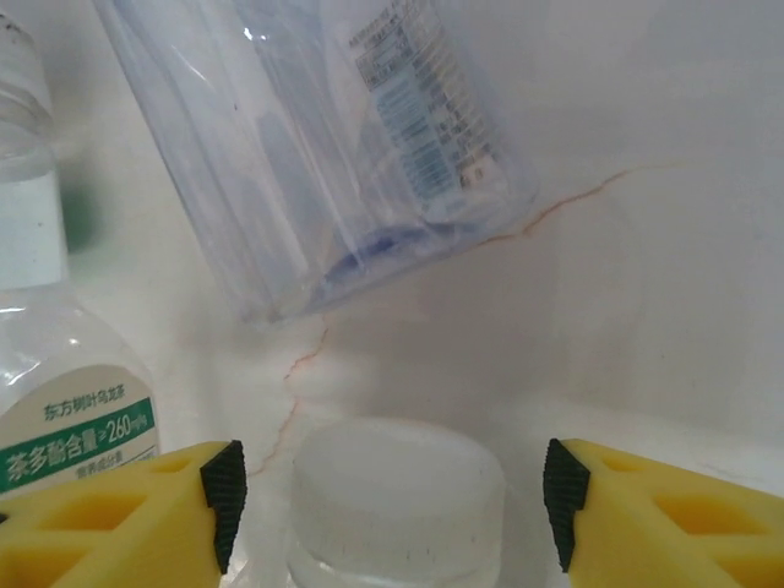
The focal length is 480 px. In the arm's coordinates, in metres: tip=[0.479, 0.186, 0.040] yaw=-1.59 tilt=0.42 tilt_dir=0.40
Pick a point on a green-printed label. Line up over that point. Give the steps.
Green-printed label: at (55, 452)
Spot straight below the gripper: (412, 427)
Error right in the picture ≈ -0.059 m
Error up in the picture ≈ 0.006 m (measured parallel to the ground, though from here the point appears below the landing spot)
Picture right, in the arm's axes = (cos(yaw), sin(yaw)) = (cos(-1.59), sin(-1.59)) = (-0.019, -1.000)
Picture up, in the arm's axes = (-sin(yaw), cos(yaw)) = (1.000, -0.019)
Move = error right × picture right + error up × picture up = -0.059 × (-0.019, -1.000) + 0.006 × (1.000, -0.019) = (0.007, 0.059) m
Goal = tip + move = (0.479, 0.186) + (0.007, 0.059) = (0.486, 0.245) m
Length of the move = √(0.007² + 0.059²) = 0.059 m
Lined up to begin with (within 0.02 m)? 0.059 ≥ 0.02, so no
